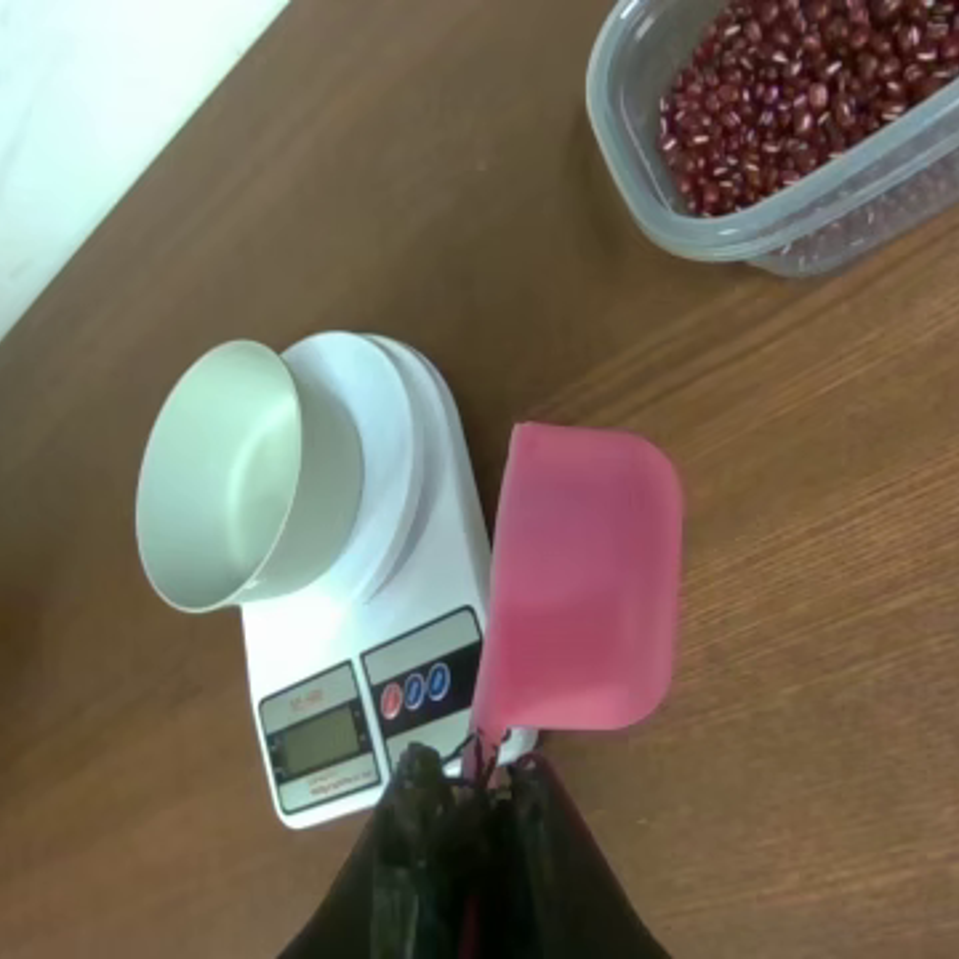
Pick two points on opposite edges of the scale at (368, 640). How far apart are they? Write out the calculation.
Actual size ~ 21.0 cm
Edge pixels: (364, 336), (364, 808)
Size in pixels = 808 - 336 = 472 px
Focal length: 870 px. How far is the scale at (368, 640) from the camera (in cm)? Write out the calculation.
Distance from the camera = focal length * actual size / size in pixels = 870 * 21.0 / 472 = 38.7 cm
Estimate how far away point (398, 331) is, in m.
0.445
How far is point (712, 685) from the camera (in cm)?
30.4
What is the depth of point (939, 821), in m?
0.252
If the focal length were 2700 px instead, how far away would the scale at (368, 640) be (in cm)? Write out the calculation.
Distance from the camera = focal length * actual size / size in pixels = 2700 * 21.0 / 472 = 120.1 cm
